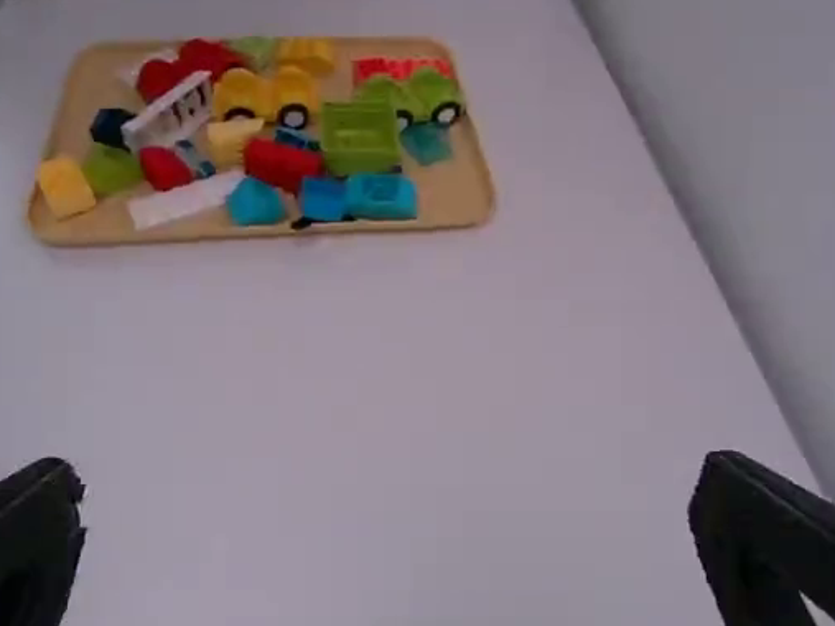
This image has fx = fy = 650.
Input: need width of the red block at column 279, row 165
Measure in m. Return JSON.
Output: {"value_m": 0.034}
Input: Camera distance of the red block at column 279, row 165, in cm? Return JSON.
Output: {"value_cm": 52.6}
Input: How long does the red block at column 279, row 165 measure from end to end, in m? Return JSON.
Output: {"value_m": 0.062}
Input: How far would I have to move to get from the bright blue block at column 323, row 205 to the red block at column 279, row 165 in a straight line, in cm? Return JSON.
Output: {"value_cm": 5.5}
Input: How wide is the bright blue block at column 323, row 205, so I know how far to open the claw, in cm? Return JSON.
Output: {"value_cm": 3.6}
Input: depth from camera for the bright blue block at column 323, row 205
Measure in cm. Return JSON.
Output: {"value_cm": 50.6}
